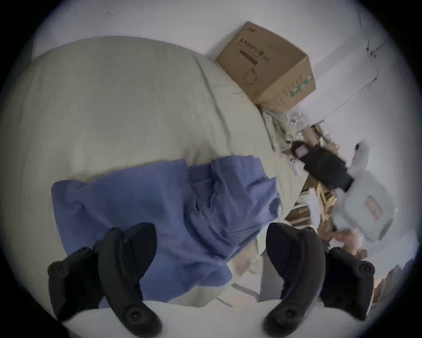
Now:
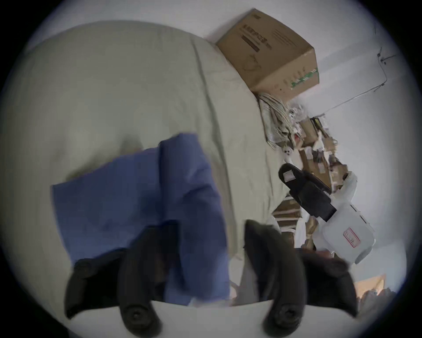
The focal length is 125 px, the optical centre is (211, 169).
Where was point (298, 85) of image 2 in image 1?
[296, 93]
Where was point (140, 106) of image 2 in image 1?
[158, 115]
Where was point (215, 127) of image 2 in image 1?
[227, 137]
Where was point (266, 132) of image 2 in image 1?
[271, 141]
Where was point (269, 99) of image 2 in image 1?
[271, 110]
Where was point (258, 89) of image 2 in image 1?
[260, 101]
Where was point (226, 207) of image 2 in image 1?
hidden
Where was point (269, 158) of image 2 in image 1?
[277, 165]
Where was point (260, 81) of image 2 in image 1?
[261, 93]
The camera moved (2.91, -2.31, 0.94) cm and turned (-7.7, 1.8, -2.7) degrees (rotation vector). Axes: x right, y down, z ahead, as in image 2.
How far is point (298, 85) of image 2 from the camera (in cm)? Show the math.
Match in image 1: (296, 93)
Lens distortion: too large to triangulate
Estimated depth: about 62.7 cm
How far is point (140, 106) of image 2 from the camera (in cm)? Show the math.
Match in image 1: (158, 115)
Lens distortion: too large to triangulate
Estimated depth: about 20.1 cm
